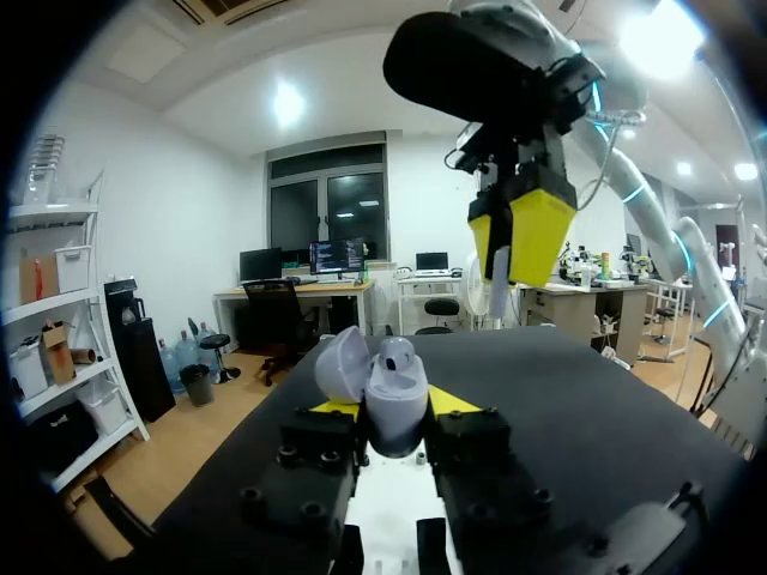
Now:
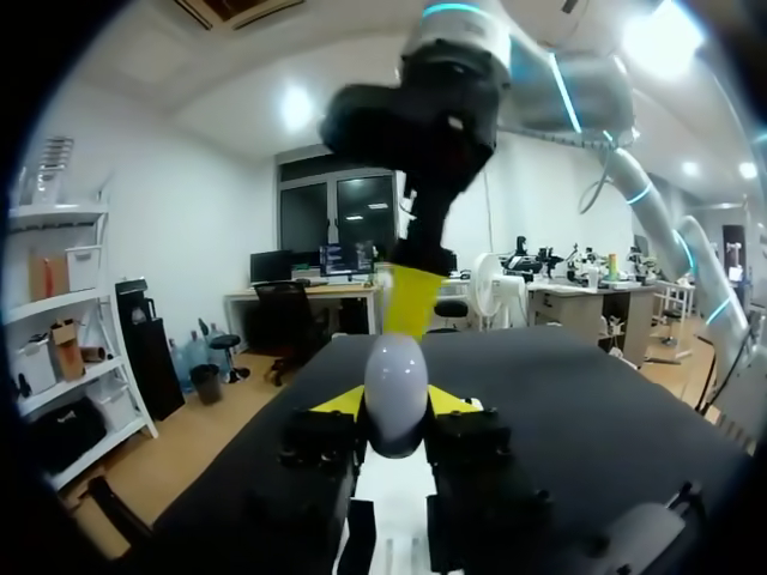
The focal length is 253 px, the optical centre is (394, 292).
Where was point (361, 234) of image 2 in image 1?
[351, 231]
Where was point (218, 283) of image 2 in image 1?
[207, 282]
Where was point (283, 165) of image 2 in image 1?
[274, 163]
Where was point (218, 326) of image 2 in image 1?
[208, 325]
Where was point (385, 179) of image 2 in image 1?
[376, 175]
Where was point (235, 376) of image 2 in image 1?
[225, 376]
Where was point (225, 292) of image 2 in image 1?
[215, 291]
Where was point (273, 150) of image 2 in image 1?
[264, 147]
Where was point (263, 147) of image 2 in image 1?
[253, 144]
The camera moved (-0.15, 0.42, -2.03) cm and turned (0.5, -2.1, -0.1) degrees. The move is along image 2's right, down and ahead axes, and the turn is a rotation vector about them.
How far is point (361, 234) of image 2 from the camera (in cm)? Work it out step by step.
Match in image 1: (351, 231)
Lens distortion: small
With the camera's turn undone = (351, 231) rotated by (-0.5, 2.1, 0.1) degrees = (361, 234)
Shift in x = 361 − 361 = 0 px, too small to triangulate
Estimated depth ≈ 300.6 cm
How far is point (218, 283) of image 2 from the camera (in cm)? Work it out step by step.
Match in image 1: (207, 282)
Lens distortion: too large to triangulate
Estimated depth ≈ 220.9 cm
